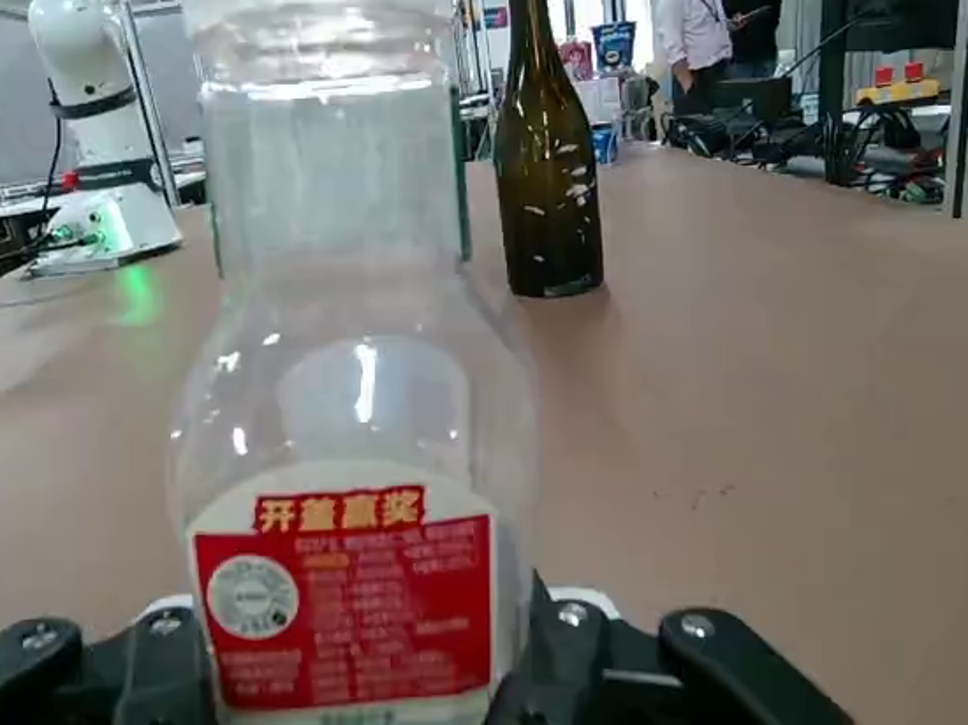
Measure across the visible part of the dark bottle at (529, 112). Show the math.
Physical span ≈ 6.6 cm
Endpoints: (500, 116), (581, 107)
Span in pixels = √((581 - 500)² + (116 - 107)²) = 81 px
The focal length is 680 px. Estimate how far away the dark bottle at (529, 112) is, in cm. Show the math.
Distance = focal length × physical span / span in pixels = 680 × 6.6 / 81 = 55.4 cm
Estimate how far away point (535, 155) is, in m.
0.556
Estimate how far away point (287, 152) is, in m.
0.094
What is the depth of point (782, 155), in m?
1.101
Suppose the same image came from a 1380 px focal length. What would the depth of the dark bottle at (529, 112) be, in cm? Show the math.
Distance = focal length × physical span / span in pixels = 1380 × 6.6 / 81 = 112.4 cm
